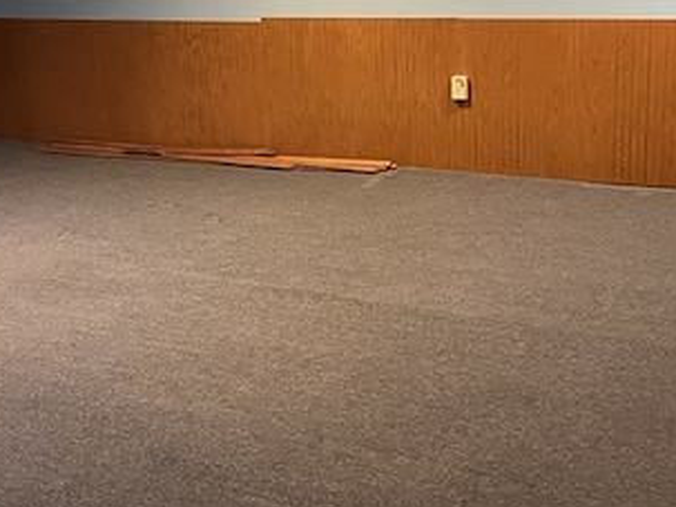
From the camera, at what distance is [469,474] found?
2777 mm

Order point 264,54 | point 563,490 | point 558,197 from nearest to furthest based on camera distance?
point 563,490, point 558,197, point 264,54

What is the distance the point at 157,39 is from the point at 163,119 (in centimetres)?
51

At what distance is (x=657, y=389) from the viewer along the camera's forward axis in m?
3.17

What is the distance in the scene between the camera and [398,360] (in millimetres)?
3448

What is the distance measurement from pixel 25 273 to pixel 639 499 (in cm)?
285

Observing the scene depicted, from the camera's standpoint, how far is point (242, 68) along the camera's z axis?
20.3ft

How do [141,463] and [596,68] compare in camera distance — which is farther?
[596,68]

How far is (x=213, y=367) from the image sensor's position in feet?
11.4

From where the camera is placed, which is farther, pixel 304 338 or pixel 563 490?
pixel 304 338

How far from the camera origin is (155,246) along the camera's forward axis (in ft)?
15.5

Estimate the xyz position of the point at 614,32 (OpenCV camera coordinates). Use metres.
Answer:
(1.37, -1.10, 5.11)

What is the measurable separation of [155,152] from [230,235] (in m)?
1.80

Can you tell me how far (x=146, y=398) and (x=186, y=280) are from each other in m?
1.05

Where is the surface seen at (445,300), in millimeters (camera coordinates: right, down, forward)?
(406, 176, 3939)

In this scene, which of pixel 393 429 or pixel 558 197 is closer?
pixel 393 429

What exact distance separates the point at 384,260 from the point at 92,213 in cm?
172

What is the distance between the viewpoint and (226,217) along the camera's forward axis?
5112 millimetres

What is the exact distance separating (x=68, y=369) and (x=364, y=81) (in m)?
2.89

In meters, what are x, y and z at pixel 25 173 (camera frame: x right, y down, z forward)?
(-1.89, -0.49, 6.21)

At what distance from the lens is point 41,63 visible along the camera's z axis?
22.5ft

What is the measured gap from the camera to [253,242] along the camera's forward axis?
472 centimetres

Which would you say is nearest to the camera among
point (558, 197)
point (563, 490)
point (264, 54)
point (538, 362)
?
point (563, 490)
